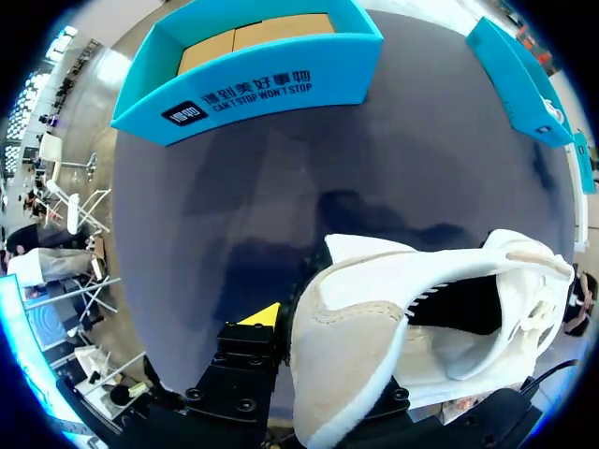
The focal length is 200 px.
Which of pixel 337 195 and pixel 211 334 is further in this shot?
pixel 211 334

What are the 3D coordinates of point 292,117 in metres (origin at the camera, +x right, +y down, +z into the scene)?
(-0.009, -0.169, 0.266)

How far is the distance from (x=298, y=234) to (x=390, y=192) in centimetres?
14.6

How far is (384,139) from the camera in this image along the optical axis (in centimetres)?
25.2

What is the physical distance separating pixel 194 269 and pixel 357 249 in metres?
0.294

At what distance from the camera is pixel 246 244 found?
0.287 m

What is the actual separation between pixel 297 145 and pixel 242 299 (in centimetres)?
25.1

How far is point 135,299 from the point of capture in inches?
13.38

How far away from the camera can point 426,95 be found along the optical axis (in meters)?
0.233

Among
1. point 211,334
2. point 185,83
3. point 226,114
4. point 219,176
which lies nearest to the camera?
point 185,83

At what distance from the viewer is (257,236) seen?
0.933 feet

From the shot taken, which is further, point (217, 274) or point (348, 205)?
point (217, 274)

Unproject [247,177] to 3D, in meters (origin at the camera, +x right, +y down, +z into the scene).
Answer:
(-0.075, -0.077, 0.281)

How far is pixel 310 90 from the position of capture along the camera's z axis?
8.45 inches

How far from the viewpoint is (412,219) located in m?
0.254

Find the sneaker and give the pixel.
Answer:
(374,346)

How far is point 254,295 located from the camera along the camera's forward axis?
292 mm
